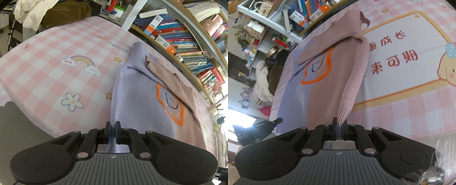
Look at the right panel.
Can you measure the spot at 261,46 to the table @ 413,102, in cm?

117.6 cm

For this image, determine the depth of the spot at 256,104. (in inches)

81.8 in

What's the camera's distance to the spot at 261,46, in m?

0.757 m

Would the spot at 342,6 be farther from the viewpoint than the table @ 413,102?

Yes

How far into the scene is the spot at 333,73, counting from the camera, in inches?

9.1 in

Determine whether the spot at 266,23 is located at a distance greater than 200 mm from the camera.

Yes

